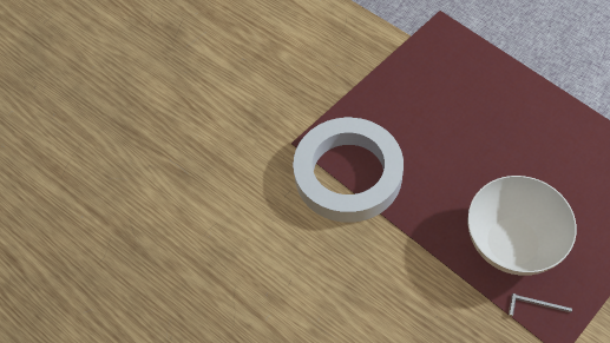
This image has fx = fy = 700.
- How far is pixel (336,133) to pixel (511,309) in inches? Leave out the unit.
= 10.1
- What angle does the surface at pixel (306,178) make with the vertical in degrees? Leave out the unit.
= 90
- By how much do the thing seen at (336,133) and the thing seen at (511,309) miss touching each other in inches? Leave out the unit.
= 6.0
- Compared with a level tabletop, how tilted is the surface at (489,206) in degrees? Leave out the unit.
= 54
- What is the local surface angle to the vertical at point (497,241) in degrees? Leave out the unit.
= 90
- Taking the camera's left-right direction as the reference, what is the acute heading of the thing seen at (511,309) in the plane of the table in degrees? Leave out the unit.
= 17
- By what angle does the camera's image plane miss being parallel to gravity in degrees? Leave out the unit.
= 59
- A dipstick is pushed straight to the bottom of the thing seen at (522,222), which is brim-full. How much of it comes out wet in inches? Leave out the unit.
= 1.7
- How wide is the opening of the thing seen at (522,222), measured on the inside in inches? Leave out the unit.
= 4.0
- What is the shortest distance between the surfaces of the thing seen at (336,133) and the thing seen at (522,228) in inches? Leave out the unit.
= 3.1
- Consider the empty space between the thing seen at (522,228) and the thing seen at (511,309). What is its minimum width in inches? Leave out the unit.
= 0.8
